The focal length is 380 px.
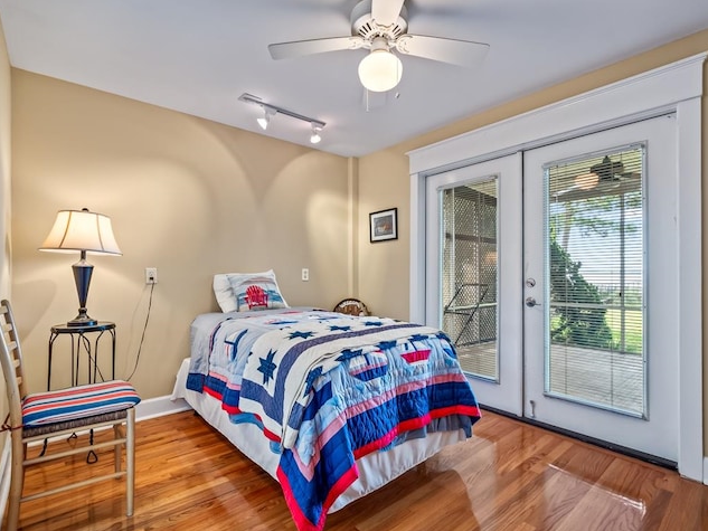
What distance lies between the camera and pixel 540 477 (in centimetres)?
196

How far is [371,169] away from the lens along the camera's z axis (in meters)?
3.92

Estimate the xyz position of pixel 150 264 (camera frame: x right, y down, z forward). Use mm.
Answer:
(-1504, -8, 2801)

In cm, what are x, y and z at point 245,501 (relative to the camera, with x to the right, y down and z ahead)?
(-51, 111, 178)

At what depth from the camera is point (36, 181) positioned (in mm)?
2390

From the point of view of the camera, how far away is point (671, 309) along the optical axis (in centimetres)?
208

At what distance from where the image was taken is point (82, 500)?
5.86 ft

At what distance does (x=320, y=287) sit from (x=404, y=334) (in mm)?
1901

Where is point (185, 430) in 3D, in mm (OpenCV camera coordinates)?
(-1135, 1115, 2545)

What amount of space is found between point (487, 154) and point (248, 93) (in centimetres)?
181

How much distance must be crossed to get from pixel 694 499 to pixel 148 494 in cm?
260

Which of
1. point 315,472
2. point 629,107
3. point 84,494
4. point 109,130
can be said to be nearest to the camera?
point 315,472

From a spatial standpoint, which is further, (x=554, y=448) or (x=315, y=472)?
(x=554, y=448)

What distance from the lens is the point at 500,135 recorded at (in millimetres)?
2778

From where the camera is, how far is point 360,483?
166cm

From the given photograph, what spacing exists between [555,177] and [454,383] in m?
1.58

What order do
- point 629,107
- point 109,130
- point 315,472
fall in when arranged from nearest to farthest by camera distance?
point 315,472
point 629,107
point 109,130

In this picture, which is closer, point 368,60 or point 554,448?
point 368,60

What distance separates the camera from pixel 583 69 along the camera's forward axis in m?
2.35

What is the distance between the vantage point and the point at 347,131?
3342 millimetres

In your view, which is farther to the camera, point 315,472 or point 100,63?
point 100,63

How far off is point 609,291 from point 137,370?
10.6ft

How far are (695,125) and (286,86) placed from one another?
7.78ft
